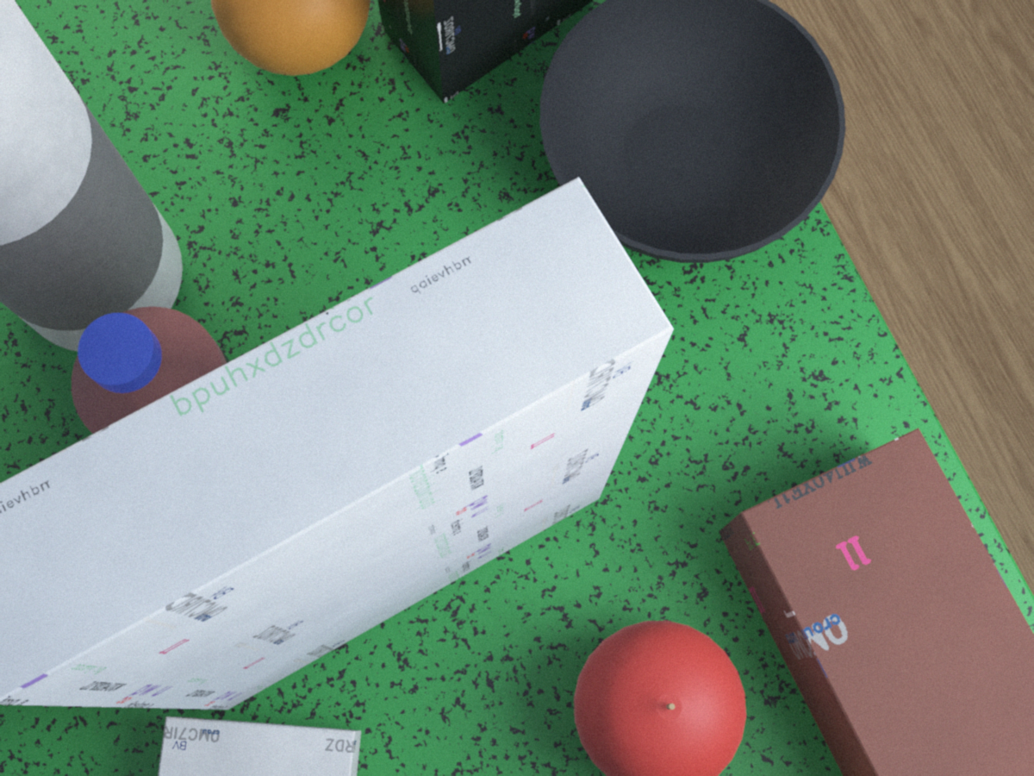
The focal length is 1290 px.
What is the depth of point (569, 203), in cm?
37.5
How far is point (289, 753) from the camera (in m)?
0.60
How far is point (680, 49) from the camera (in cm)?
69.8
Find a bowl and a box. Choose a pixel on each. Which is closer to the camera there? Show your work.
Bowl: at (694, 123), depth ≈ 70.3 cm
Box: at (329, 472), depth ≈ 35.5 cm
Comparison: 35.5 < 70.3
Closer: box
